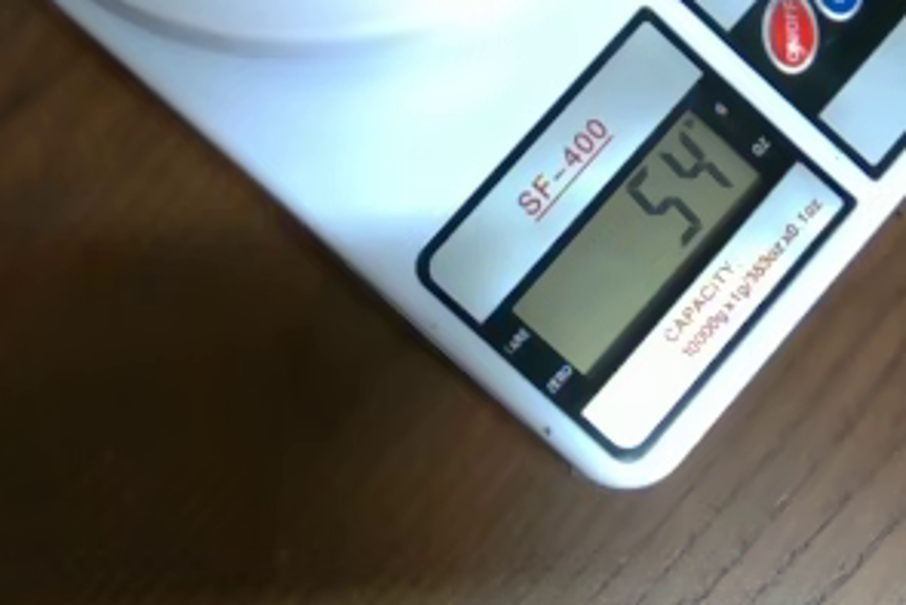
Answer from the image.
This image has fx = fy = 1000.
1. In standard image coordinates, is the x value of the display greater than half the image width?
yes
2. If a hand at the photo's centre reaches for the display, does it go left or right?
right
